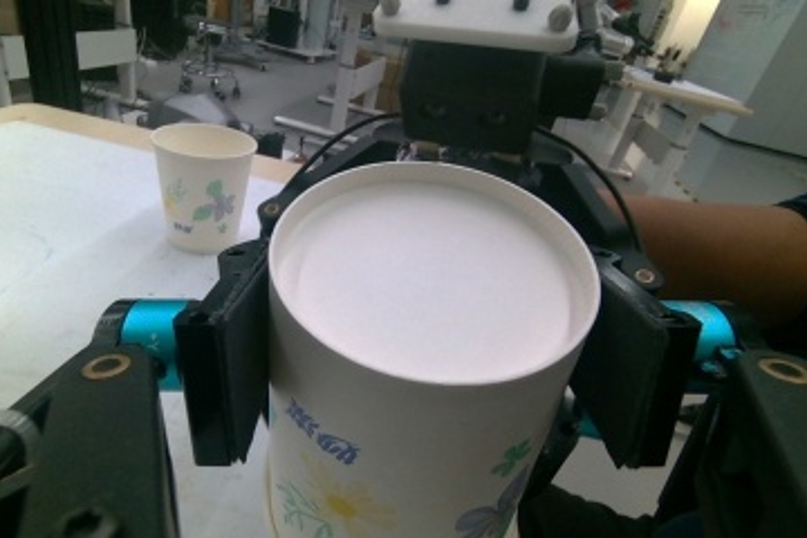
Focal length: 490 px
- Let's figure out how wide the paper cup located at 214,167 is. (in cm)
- Around 5.7 cm.
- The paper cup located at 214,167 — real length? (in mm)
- Around 99 mm.
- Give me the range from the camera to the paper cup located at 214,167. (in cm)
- Around 32.9 cm.
